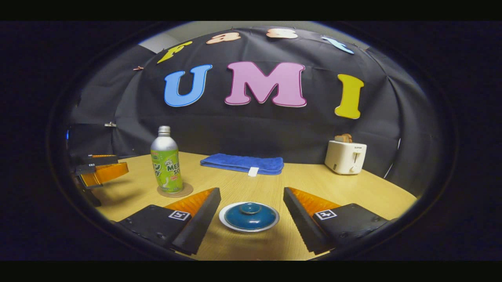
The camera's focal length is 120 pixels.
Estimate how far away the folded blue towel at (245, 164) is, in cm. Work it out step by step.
True size ≈ 34.1 cm
Edges: (200, 162), (283, 167)
Size in pixels = sqrt((283 - 200)^2 + (167 - 162)^2) = 83 px
Depth = focal length * true size / size in pixels = 120 * 34.1 / 83 = 49.3 cm
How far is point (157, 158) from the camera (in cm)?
18.0
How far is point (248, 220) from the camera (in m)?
0.119
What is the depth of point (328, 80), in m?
0.357
